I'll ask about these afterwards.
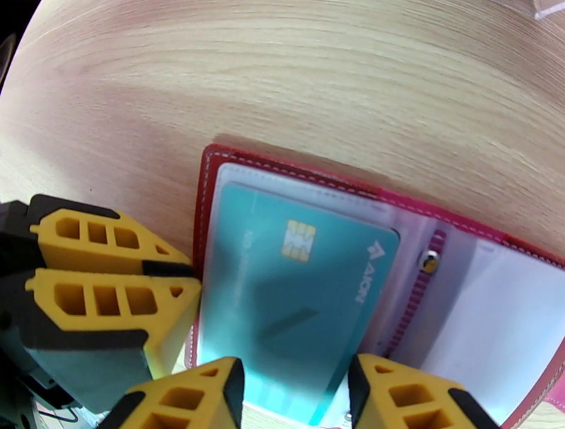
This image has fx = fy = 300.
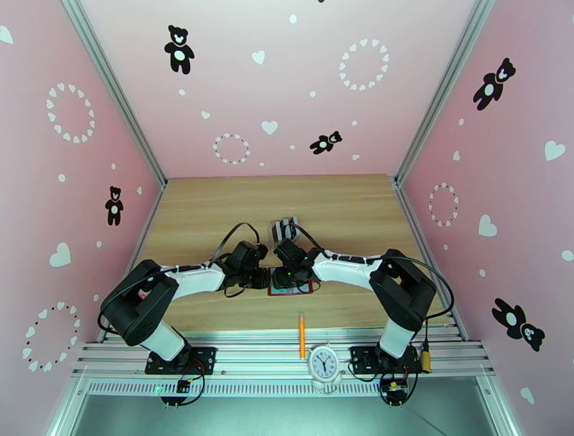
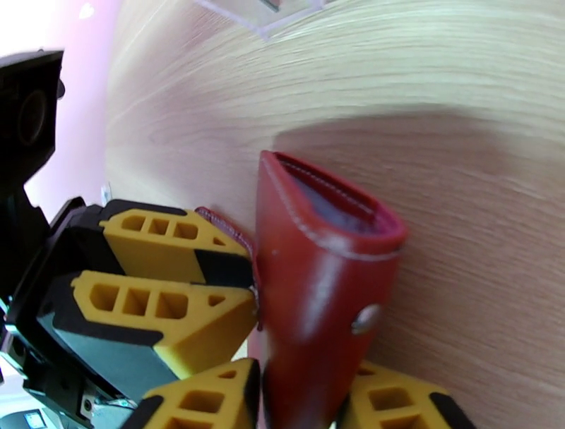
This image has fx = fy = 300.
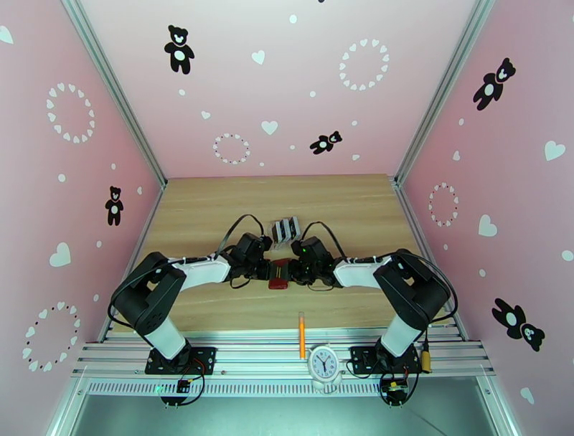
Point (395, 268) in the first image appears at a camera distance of 8.4 centimetres.
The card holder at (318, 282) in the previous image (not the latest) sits 5.1 centimetres from the camera.
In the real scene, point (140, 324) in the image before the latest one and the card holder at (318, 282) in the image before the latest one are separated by 5.7 centimetres, point to point.
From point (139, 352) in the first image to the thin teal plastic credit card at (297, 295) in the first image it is 5.0 centimetres.
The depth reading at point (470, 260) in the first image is 7.8 centimetres.
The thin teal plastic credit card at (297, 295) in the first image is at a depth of 8.9 centimetres.
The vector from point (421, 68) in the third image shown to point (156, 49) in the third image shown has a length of 23.1 centimetres.
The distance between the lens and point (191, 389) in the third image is 6.7 centimetres.
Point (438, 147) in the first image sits 7.7 centimetres from the camera.
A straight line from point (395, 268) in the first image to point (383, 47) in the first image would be 6.7 centimetres long.
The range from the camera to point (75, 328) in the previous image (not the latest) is 6.4 centimetres.
